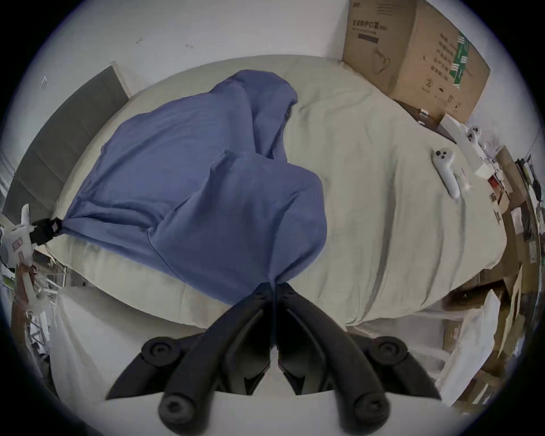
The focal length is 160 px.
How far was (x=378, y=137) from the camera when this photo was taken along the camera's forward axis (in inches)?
9.80

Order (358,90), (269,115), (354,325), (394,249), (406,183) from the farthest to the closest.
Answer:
(358,90)
(269,115)
(406,183)
(394,249)
(354,325)

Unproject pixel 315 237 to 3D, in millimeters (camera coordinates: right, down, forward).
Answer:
(45, 20, 166)

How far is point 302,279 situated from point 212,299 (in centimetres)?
9.6

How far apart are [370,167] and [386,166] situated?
0.037 meters

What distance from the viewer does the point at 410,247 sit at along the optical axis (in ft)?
0.535

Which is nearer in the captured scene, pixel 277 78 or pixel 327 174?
pixel 327 174

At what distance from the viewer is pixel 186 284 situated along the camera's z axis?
15.2cm

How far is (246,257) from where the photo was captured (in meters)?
0.163

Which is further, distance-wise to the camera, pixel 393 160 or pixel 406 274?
pixel 393 160

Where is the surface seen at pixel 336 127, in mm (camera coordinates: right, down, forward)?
(120, -169, 256)

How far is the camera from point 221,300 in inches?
5.75

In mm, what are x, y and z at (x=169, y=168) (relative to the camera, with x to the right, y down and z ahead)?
(-172, -84, 226)

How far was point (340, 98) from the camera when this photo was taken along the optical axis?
31.6 centimetres

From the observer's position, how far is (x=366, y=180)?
0.206m

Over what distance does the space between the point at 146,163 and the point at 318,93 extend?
0.428m

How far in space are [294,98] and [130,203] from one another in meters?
0.384

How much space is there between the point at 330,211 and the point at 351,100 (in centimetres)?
35.2

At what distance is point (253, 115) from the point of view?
25.8 cm

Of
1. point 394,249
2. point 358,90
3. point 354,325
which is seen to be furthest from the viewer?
point 358,90

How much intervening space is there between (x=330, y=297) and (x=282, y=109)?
0.315 meters

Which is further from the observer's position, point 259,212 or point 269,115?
point 269,115

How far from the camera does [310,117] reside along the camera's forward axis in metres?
0.268
